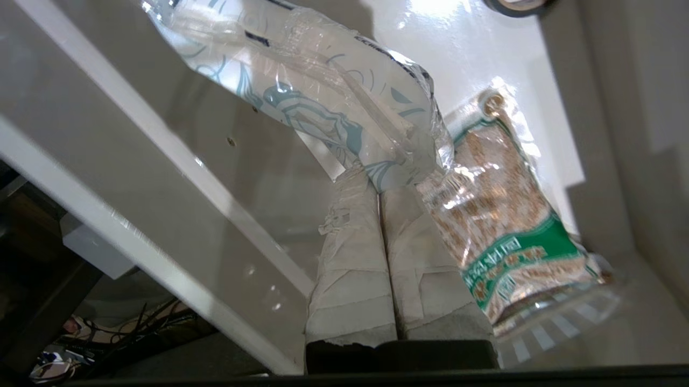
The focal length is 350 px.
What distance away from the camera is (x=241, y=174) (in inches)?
10.00

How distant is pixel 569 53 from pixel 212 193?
0.323 meters

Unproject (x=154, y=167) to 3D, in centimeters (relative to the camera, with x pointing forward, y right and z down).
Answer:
(20.3, -11.2, -1.5)

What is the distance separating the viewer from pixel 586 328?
38.4cm

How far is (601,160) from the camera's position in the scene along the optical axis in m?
0.358

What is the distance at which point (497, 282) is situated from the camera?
1.327 feet

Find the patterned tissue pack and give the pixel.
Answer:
[322,97]

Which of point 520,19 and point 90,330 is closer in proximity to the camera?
point 520,19

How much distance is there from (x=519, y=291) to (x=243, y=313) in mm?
351

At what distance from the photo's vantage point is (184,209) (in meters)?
0.211

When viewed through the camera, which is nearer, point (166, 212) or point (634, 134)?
point (166, 212)

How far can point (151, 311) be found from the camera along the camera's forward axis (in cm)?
109.5

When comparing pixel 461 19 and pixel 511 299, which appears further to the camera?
pixel 511 299

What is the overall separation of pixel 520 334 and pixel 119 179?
1.445ft

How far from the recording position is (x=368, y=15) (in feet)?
0.997

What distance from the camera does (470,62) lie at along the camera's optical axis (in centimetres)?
31.8

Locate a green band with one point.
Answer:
[550,239]

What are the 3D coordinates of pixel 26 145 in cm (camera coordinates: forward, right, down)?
(15.1, -13.9, -2.1)

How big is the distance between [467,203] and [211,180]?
0.783ft
